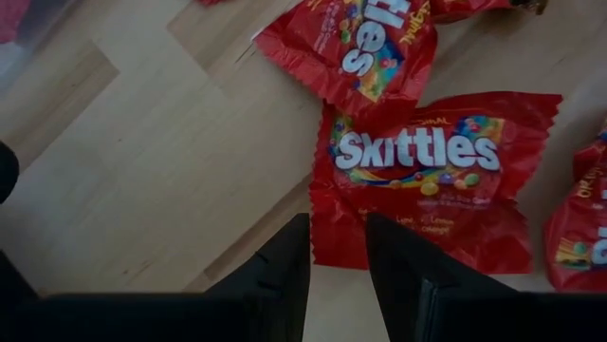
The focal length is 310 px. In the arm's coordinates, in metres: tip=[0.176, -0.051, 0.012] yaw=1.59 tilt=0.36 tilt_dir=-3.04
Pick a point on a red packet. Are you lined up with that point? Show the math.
Red packet: at (428, 180)
Spot straight below the gripper: (333, 227)
Error right in the image ≈ 0.032 m
Error up in the image ≈ 0.016 m
Image right, in the arm's axes = (cos(yaw), sin(yaw)) = (cos(1.59), sin(1.59)) = (-0.019, 1.000)
Image up, in the arm's axes = (-sin(yaw), cos(yaw)) = (-1.000, -0.019)
Move = error right × image right + error up × image up = 0.032 × (-0.019, 1.000) + 0.016 × (-1.000, -0.019) = (-0.017, 0.032) m
Goal = tip + move = (0.176, -0.051) + (-0.017, 0.032) = (0.159, -0.019) m
Length of the move = √((-0.017)² + 0.032²) = 0.036 m
Lined up (within 0.02 m)? 0.036 ≥ 0.02, so no
